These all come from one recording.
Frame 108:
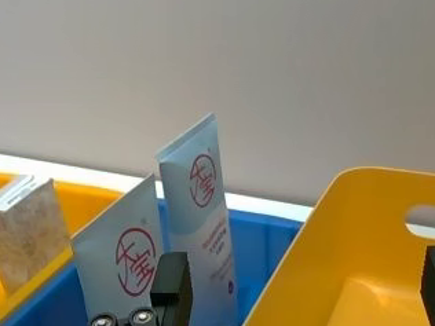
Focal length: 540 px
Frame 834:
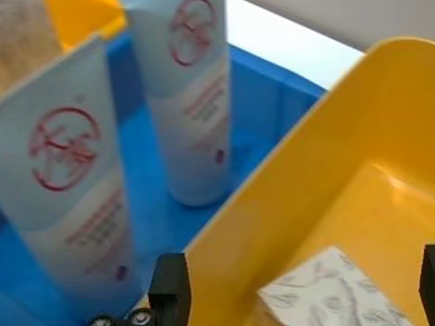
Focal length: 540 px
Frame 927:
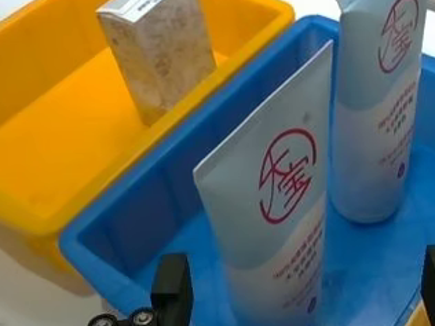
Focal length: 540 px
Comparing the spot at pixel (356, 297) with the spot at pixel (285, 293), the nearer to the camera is the spot at pixel (285, 293).
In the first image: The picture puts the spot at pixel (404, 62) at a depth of 19.1 inches.
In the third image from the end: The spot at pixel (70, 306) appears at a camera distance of 16.3 inches.
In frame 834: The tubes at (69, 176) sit 9.8 inches from the camera.
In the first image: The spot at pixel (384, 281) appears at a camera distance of 17.6 inches.
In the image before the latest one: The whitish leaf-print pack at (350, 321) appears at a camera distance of 11.8 inches.
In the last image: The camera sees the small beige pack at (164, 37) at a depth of 14.1 inches.
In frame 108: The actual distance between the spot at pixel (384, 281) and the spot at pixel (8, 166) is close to 20.8 inches.
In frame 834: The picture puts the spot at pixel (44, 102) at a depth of 8.9 inches.
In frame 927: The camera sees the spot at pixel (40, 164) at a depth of 16.5 inches.
